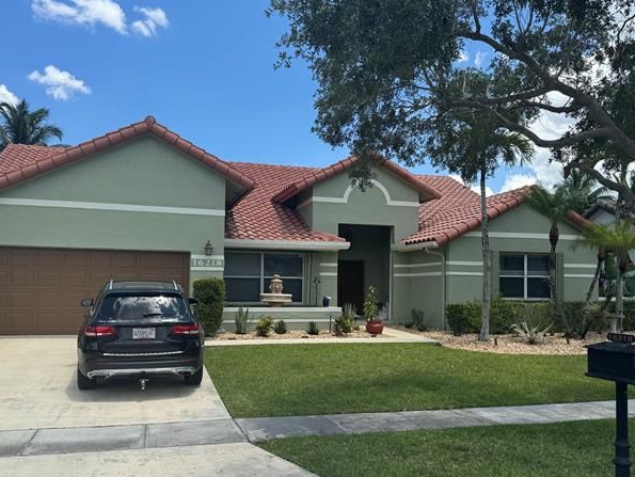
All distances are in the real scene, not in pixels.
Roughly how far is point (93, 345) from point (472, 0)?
7.26 m

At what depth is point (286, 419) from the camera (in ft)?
25.7

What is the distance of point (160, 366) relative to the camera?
902 cm

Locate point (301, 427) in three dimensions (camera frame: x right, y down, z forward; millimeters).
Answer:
(-201, 2378, 7467)

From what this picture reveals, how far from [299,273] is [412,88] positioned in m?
10.7

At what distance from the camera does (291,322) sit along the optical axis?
706 inches

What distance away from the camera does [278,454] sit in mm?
6382

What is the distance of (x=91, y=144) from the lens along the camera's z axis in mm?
15917

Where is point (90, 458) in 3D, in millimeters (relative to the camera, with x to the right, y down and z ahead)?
(-2377, 2299, 6190)

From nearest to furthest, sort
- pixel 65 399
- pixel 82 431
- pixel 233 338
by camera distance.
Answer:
pixel 82 431
pixel 65 399
pixel 233 338

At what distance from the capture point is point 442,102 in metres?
9.33

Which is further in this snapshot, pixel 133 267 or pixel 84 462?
pixel 133 267

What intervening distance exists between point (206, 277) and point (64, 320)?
12.6 feet

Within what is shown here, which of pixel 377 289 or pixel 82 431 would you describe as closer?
pixel 82 431

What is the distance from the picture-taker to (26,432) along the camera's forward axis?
7.16 meters

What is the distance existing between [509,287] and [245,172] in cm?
1078

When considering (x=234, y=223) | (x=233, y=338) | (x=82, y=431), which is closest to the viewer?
(x=82, y=431)

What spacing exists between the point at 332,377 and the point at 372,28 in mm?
5896

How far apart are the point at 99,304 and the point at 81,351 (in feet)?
2.52

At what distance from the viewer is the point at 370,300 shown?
17.6 m

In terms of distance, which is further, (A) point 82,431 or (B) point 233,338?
(B) point 233,338

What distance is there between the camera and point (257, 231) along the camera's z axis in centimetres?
1869

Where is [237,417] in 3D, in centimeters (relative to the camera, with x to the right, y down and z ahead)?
(-107, 239, 793)
